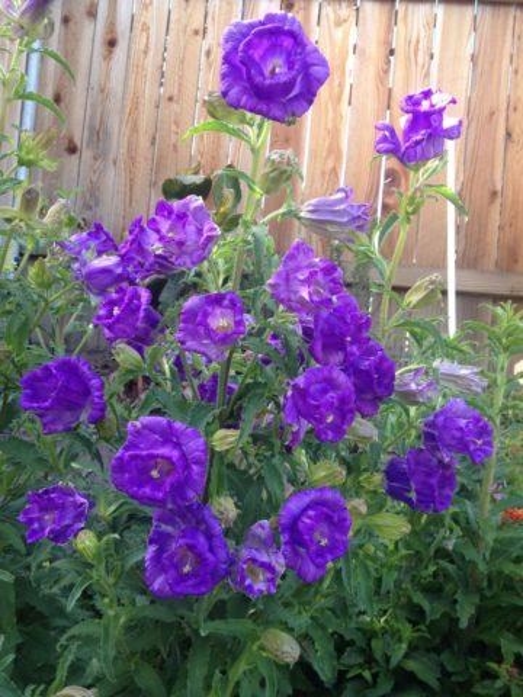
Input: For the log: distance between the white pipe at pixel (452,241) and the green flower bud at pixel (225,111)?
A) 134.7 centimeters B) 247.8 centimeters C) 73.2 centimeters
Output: A
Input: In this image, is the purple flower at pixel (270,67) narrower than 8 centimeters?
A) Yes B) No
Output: A
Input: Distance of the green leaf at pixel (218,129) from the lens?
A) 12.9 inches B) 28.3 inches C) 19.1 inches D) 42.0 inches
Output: D
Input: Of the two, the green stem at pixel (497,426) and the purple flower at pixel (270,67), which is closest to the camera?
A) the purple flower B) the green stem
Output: A
